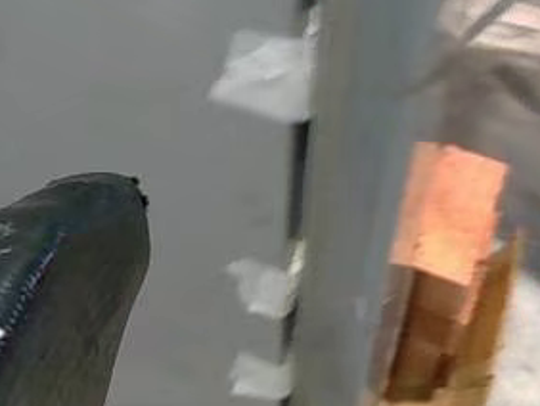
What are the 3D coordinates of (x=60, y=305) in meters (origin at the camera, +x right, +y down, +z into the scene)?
(-0.019, 0.009, 0.076)

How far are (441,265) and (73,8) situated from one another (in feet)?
1.99

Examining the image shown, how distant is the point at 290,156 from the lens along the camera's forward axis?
0.31 m

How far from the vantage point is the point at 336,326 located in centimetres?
40.1

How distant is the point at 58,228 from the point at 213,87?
0.22 meters

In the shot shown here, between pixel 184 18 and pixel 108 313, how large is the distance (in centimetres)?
20.0

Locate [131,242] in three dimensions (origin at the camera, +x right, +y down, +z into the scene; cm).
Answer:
(-1.7, 0.5, 9.8)

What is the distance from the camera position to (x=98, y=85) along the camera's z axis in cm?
31.9

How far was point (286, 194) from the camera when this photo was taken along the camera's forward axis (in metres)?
0.33

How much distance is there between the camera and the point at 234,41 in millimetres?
275

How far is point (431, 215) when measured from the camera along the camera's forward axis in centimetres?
87.9

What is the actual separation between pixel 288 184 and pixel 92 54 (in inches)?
3.63

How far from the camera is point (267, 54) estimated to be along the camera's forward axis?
27.4 centimetres

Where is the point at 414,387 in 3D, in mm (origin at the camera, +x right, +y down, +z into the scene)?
(170, 216, 919)

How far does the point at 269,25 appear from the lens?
26.5cm

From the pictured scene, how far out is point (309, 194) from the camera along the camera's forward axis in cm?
33.3

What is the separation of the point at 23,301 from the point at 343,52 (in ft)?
0.72
